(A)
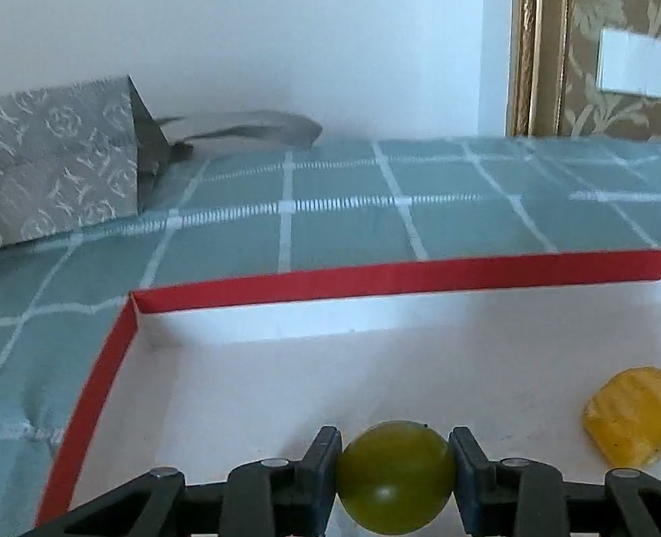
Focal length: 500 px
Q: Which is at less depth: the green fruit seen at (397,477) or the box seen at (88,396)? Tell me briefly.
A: The green fruit sits closer.
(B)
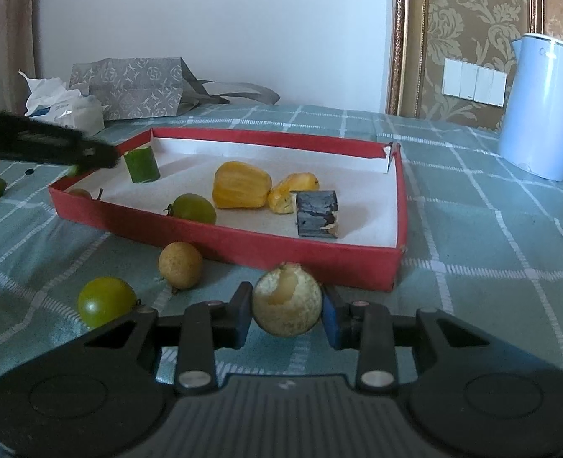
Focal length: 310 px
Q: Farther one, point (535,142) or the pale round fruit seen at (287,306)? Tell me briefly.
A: That would be point (535,142).
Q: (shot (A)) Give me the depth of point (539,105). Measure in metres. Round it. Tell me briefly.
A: The camera is 0.59 m from point (539,105).
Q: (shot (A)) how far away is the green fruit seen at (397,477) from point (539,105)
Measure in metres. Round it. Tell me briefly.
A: About 0.60 m apart.
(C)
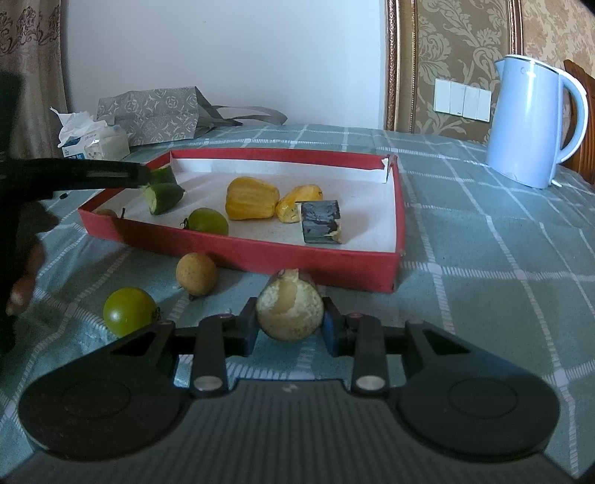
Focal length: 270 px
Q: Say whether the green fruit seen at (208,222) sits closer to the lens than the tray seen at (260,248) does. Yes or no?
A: No.
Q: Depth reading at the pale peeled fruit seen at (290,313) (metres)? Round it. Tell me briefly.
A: Somewhere near 0.11 m.
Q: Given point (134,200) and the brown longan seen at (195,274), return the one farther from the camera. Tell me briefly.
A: Point (134,200) is the farther one.
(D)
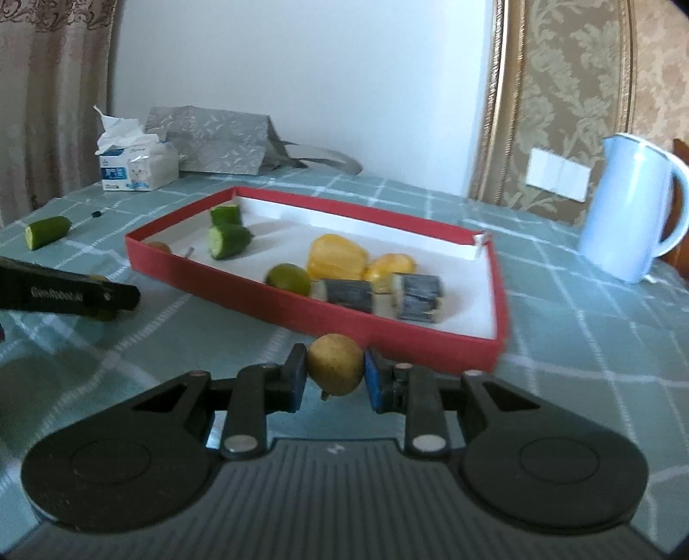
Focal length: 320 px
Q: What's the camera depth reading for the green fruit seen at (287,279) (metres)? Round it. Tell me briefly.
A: It's about 0.22 m away.
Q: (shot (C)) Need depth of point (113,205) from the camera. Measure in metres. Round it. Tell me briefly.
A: Maybe 0.29 m.
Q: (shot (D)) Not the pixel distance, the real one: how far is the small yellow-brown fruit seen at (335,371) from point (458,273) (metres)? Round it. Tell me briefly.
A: Somewhere around 0.22 m.
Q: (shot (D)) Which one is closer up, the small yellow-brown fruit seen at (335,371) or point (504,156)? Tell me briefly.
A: The small yellow-brown fruit seen at (335,371) is in front.
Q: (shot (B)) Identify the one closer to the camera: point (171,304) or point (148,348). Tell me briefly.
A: Point (148,348), I think.
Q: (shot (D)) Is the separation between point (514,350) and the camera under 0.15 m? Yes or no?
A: No.
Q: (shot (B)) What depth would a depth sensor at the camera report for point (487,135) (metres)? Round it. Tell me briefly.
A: It's about 0.52 m away.
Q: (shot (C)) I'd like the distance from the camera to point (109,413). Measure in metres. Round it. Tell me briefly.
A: Its depth is about 0.04 m.
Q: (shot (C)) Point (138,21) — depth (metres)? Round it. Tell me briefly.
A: 0.64 m or so.
